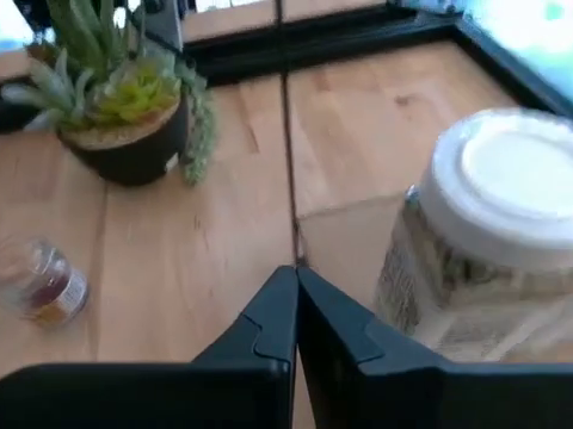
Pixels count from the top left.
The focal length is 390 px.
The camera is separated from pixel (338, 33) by 42.5cm.
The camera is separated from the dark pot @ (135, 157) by 27.6cm.
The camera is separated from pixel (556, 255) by 9.4cm.
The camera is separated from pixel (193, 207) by 29.7cm.
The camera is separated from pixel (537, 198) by 9.4cm.
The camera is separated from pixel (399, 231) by 13.8cm.
